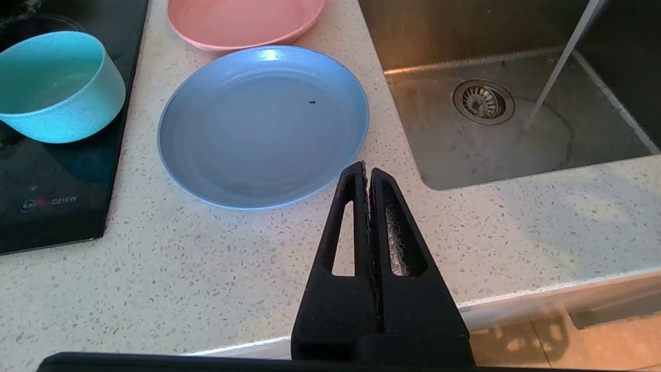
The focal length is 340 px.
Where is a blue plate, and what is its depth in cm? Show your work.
Position in the image: (263, 124)
Edges: (157, 147), (368, 108)
Apparent span = sqrt((368 - 157)**2 + (147 - 108)**2) = 215 px
True span ~ 20.0 cm
Depth = focal length * true span / apparent span = 340 * 20.0 / 215 = 31.6 cm
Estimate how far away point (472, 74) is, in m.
0.694
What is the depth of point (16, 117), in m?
0.284
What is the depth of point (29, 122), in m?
0.289
